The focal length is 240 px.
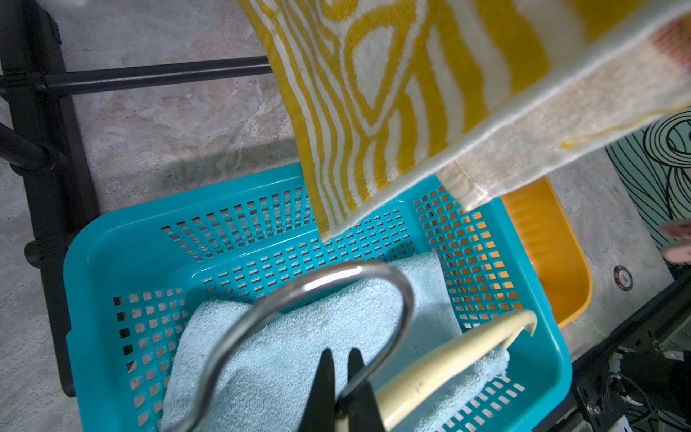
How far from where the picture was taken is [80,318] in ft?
0.484

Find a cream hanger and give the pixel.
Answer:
(448, 359)

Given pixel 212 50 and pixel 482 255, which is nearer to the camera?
pixel 482 255

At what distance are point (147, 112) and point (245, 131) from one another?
10.9 centimetres

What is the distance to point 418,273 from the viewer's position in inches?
11.31

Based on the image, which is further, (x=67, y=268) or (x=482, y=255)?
(x=482, y=255)

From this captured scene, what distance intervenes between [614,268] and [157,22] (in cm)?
79.4

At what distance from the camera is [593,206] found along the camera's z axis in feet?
1.465

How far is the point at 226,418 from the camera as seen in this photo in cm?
20.4

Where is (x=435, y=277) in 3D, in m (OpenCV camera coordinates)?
(0.115, 0.064, 0.294)

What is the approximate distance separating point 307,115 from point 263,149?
16.7cm

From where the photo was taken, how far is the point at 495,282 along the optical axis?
261 mm

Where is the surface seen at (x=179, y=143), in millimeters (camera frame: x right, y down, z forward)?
(-190, -85, 284)

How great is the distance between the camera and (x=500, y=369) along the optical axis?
0.763 feet

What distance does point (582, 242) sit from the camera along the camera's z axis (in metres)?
0.419

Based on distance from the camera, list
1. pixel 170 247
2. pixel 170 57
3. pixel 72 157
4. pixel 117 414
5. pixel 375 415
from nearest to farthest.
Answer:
pixel 375 415 < pixel 117 414 < pixel 170 247 < pixel 72 157 < pixel 170 57

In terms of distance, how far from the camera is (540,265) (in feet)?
1.214

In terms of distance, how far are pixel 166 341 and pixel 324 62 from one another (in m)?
0.239
